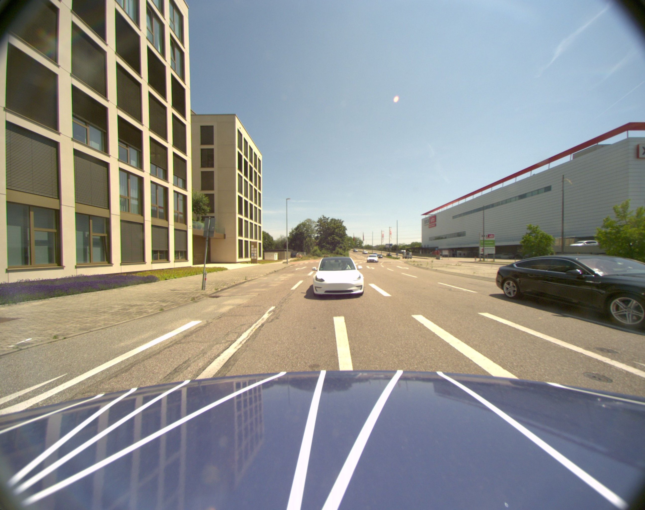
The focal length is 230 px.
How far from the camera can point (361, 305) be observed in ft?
24.1

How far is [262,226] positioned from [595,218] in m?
81.6

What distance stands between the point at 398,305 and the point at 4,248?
16466 millimetres

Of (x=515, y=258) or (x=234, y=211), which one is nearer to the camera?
(x=234, y=211)

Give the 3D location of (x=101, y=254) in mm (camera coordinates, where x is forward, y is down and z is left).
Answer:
(14590, -180, 14335)

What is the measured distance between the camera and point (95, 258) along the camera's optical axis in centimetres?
1424

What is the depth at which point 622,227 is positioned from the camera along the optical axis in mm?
25584

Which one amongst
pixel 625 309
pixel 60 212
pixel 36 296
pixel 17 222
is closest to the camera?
pixel 625 309

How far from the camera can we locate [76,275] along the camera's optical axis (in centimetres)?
1261

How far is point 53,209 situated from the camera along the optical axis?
11637 mm

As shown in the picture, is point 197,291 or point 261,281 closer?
point 197,291

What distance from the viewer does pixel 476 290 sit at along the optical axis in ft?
31.5

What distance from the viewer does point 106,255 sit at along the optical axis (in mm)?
14606

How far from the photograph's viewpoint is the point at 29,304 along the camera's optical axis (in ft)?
24.9

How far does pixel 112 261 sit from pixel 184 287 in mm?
6866

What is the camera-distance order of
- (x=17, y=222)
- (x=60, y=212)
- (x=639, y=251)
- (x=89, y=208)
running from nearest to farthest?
(x=17, y=222) → (x=60, y=212) → (x=89, y=208) → (x=639, y=251)

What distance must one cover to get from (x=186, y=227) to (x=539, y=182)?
323ft

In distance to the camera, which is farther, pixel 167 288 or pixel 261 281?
pixel 261 281

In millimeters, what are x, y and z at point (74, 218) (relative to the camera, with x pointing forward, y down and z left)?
(12482, -2143, 13757)

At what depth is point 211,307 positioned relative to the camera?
318 inches

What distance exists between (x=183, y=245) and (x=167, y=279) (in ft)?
29.5

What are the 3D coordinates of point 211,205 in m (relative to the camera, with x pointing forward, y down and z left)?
(35.24, -8.15, 17.44)

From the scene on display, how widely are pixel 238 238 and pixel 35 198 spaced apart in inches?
975
